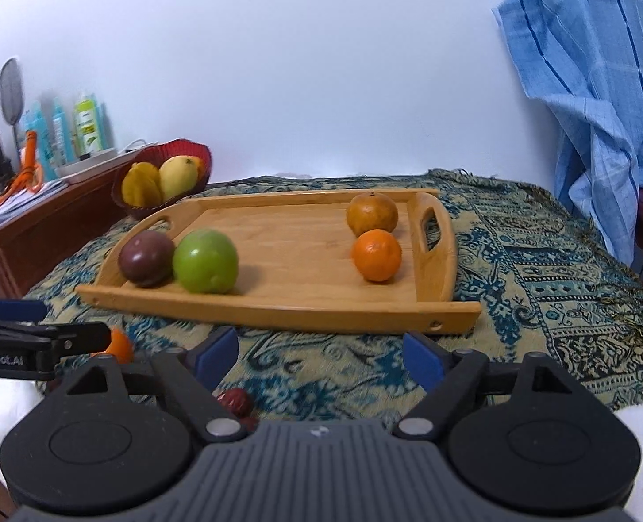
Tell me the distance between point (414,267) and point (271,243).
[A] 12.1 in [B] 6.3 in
[B] 6.3 in
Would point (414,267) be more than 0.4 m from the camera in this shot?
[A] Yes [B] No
[B] No
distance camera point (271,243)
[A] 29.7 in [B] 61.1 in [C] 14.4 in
[C] 14.4 in
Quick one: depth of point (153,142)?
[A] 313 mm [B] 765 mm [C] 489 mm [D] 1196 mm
[B] 765 mm
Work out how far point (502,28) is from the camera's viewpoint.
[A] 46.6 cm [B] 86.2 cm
[A] 46.6 cm
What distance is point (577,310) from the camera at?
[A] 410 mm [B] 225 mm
[B] 225 mm
